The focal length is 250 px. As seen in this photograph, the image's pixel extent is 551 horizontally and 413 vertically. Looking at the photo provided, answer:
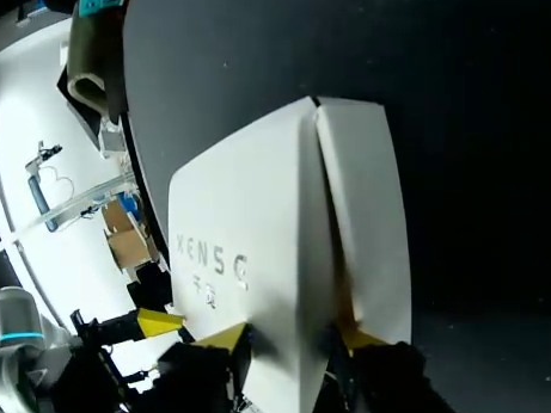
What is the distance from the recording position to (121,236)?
1526 millimetres

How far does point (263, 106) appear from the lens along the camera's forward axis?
15.3 centimetres

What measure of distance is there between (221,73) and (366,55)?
0.128 meters

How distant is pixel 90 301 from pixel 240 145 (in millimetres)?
3379

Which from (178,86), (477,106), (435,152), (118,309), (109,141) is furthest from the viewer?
(118,309)

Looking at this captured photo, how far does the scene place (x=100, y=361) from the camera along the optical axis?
14.8 centimetres

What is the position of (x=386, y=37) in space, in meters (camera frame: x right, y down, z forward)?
(0.043, -0.070, 0.077)

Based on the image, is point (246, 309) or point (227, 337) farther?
point (246, 309)

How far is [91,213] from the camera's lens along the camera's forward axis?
185.0 centimetres

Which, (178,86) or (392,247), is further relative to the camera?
(178,86)

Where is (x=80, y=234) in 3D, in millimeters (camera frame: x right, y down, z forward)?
(-2297, 268, 2280)

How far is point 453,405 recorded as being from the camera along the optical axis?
9.4cm

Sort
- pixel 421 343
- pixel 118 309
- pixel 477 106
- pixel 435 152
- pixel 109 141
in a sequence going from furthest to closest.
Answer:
pixel 118 309, pixel 109 141, pixel 421 343, pixel 435 152, pixel 477 106

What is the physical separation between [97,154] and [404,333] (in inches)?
126.49

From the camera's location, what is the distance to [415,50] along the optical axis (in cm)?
7.1

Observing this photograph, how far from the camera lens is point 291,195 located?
0.086 m

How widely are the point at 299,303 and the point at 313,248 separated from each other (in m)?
0.021

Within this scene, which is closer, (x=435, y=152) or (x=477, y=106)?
(x=477, y=106)

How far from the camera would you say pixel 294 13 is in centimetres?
10.5

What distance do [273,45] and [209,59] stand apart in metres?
0.087

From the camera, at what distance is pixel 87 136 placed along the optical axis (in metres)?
2.251

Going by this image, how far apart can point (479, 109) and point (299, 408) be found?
0.145 metres

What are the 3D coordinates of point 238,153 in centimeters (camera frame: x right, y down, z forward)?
(-1.7, -2.5, 11.5)
